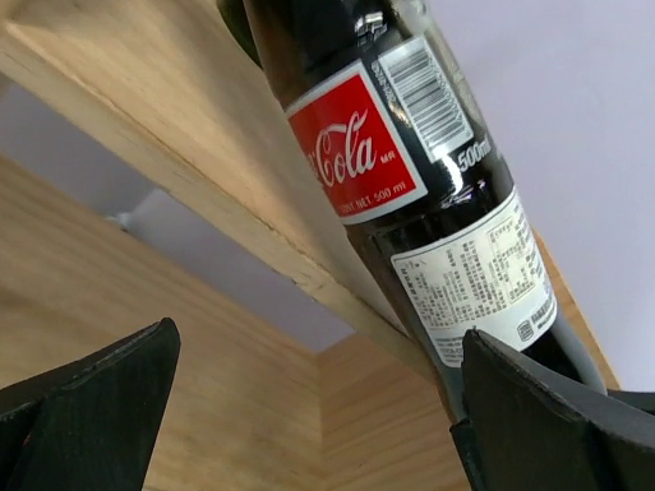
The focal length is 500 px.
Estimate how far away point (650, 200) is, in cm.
49.8
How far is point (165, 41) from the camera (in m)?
0.17
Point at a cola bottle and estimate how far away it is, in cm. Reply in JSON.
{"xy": [369, 86], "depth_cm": 14.6}
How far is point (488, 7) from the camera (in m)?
0.53
